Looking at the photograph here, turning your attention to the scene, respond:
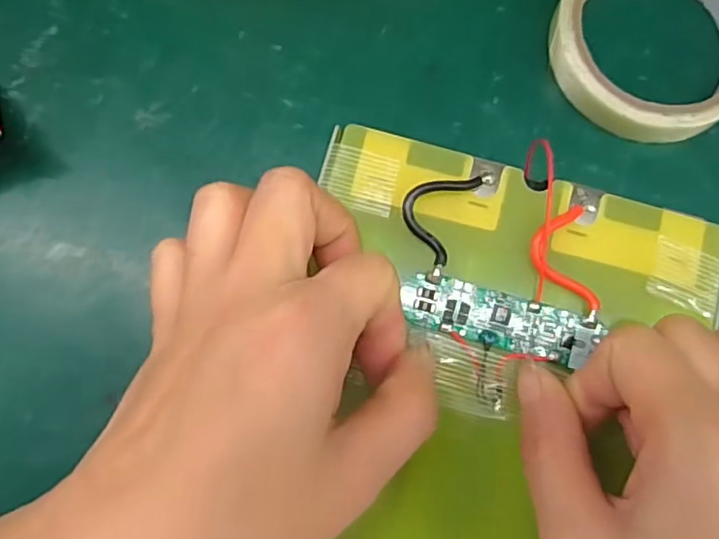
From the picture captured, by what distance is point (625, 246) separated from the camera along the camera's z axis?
0.196 m

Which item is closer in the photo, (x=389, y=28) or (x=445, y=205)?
(x=445, y=205)

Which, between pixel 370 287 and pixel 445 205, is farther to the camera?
pixel 445 205

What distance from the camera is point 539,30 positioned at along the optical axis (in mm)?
281

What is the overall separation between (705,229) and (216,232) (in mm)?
158

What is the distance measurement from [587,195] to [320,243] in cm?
9.2

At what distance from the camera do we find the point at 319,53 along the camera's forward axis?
290 mm

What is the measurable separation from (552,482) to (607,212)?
9.2cm

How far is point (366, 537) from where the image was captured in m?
0.187

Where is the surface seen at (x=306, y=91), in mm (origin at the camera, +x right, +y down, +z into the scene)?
(-24, -83, 287)

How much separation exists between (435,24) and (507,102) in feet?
0.169

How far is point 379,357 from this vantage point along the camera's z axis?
180 mm

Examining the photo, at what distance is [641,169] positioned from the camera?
0.276m

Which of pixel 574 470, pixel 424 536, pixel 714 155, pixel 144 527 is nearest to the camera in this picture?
pixel 144 527

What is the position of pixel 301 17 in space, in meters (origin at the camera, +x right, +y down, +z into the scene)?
(-0.027, -0.120, 0.293)

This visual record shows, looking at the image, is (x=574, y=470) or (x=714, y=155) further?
(x=714, y=155)

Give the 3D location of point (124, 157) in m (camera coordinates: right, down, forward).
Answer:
(-0.106, -0.051, 0.290)

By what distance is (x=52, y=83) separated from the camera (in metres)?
0.296

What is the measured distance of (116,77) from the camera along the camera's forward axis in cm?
29.3

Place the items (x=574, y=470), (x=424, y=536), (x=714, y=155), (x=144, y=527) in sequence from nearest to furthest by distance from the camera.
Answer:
1. (x=144, y=527)
2. (x=574, y=470)
3. (x=424, y=536)
4. (x=714, y=155)

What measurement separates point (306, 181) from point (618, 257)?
10.4 centimetres

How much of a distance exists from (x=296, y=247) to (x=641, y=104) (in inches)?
7.04

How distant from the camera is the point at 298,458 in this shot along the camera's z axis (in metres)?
0.145
